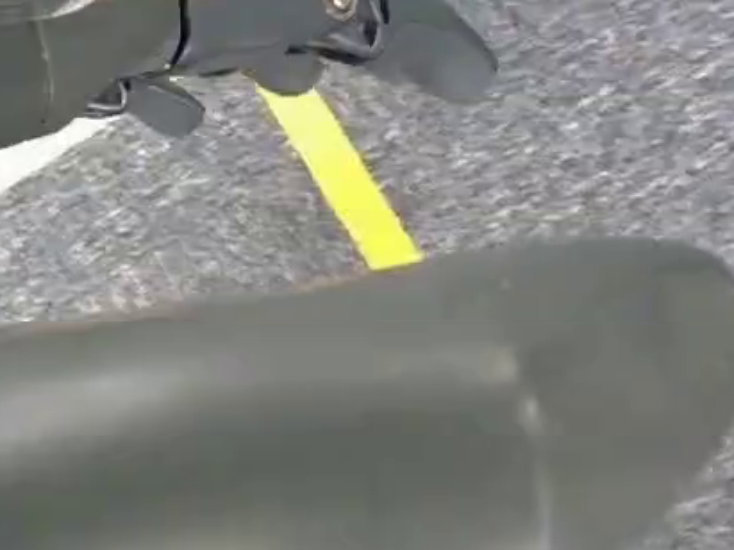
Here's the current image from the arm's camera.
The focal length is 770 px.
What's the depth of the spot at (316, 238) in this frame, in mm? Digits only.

563

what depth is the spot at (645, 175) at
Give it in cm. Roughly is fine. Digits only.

57

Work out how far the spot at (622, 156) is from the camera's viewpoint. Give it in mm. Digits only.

572

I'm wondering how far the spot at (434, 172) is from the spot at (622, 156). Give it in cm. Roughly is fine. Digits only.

14

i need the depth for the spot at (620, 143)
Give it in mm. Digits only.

573

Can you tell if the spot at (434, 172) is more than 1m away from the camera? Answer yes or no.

no

